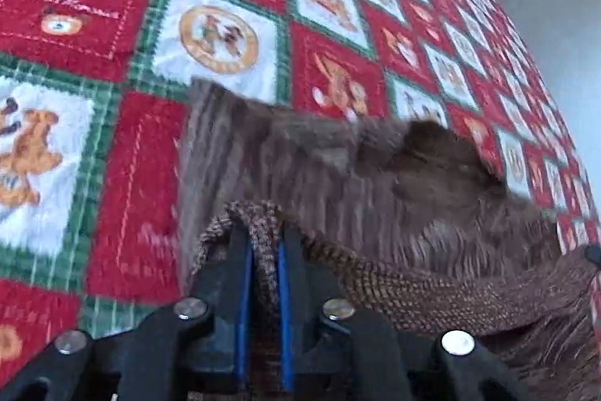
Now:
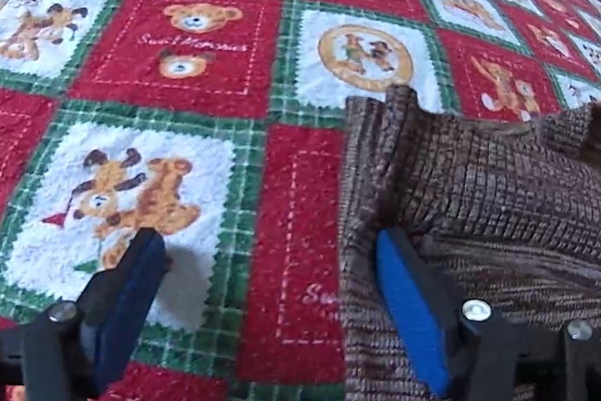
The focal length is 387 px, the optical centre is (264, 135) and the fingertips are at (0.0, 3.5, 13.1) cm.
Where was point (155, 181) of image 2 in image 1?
[29, 129]
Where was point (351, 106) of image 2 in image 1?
[196, 85]
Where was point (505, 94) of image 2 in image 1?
[336, 92]
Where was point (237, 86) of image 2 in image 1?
[105, 49]
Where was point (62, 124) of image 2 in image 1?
out of view
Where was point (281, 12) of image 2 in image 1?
out of view
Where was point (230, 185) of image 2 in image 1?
[88, 138]
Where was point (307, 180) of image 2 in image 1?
[149, 140]
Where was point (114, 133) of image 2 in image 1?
out of view
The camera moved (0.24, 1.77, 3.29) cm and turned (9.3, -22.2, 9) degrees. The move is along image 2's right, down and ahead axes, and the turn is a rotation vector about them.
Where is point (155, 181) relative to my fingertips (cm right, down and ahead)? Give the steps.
Same point in image 1: (29, 129)
Lens distortion: too large to triangulate
Depth ≈ 13.6 cm
Right of the camera = (x − centre x) × depth / focal length = (155 − 264) × 13.6 / 387 = -3.8 cm
Down from the camera = (y − centre y) × depth / focal length = (181 − 135) × 13.6 / 387 = 1.6 cm
Offset = (right, down, depth) − fingertips = (-3.8, 1.6, 13.6) − (0.0, 3.5, 13.1) = (-3.8, -1.9, 0.5) cm
Between the fingers? maybe
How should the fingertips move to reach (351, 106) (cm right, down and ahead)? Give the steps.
Same point in image 1: (196, 85)
Lens distortion: small
With the camera's turn undone = (196, 85) rotated by (-9.3, 22.2, -9) degrees = (346, 148)
Parallax in y = 148 − 106 = 42 px
Pixels from centre = 148 − 135 = 13 px
Depth = (focal length × move down − pixels from centre × move ahead) / parallax = (387 × 1.77 − 13 × 3.29) / 42 = (684.99 − 42.77) / 42 = 642.22 / 42 = 15.3 cm
Right of the camera = (x − centre x) × depth / focal length = (351 − 264) × 15.3 / 387 = 3.4 cm
Down from the camera = (y − centre y) × depth / focal length = (106 − 135) × 15.3 / 387 = -1.1 cm
Offset = (right, down, depth) − fingertips = (3.4, -1.1, 15.3) − (0.0, 3.5, 13.1) = (3.4, -4.6, 2.2) cm
Between the fingers? no
